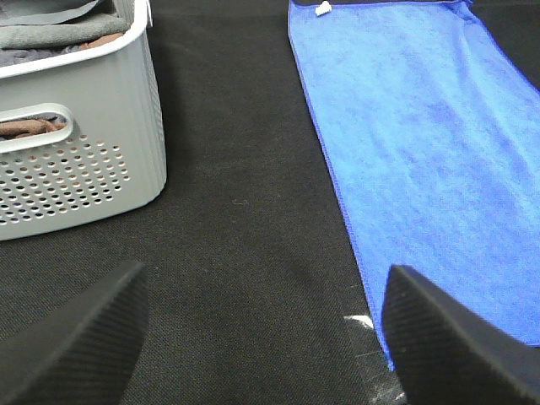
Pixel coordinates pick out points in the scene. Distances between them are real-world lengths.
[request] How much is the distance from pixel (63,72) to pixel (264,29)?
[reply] Around 44.6 centimeters.
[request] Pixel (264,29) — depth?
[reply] Around 67.6 centimeters.
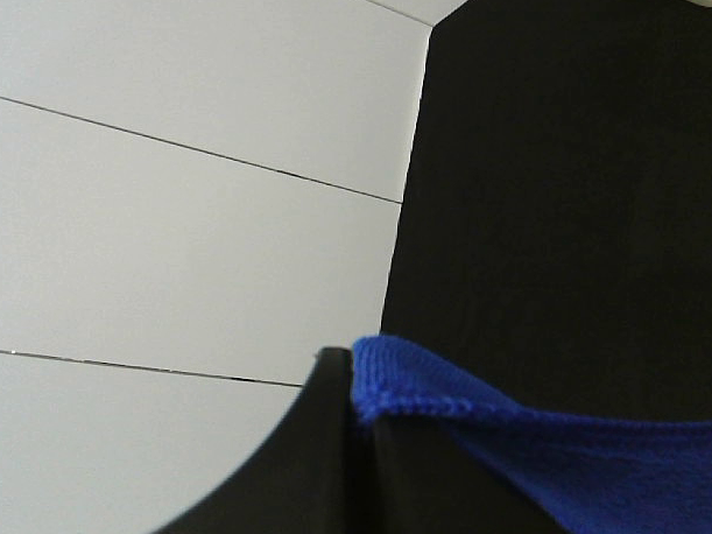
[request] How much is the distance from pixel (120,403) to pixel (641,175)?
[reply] Around 88.0 centimeters.
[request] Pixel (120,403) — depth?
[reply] Around 101.1 centimeters.
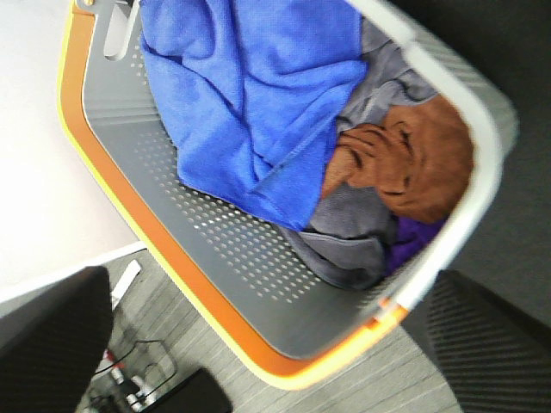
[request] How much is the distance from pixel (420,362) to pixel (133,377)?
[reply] Around 168.5 centimeters.
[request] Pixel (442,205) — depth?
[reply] Around 37.2 centimeters.
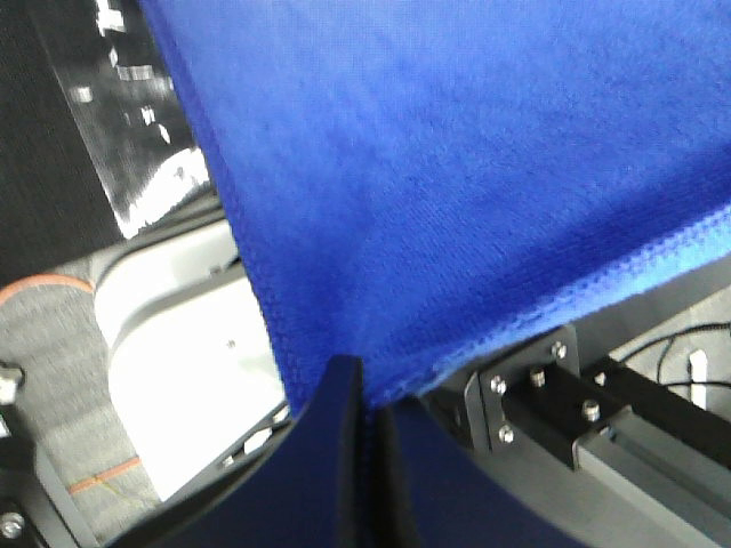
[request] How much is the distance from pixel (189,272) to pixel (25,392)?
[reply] Around 52.1 centimeters.
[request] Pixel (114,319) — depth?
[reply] Around 63.3 centimeters.
